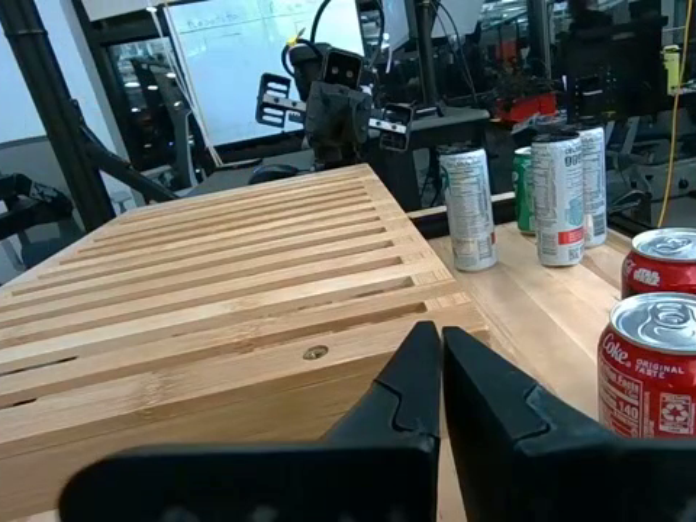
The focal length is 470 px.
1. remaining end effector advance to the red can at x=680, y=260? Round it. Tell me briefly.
16 cm from the fingertips.
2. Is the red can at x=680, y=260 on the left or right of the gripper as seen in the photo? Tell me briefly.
Right.
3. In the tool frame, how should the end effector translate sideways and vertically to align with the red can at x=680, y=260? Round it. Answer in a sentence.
You'd move 15 cm right and 4 cm down.
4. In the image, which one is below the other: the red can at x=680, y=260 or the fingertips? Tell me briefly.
The fingertips appear below the red can at x=680, y=260 in the image.
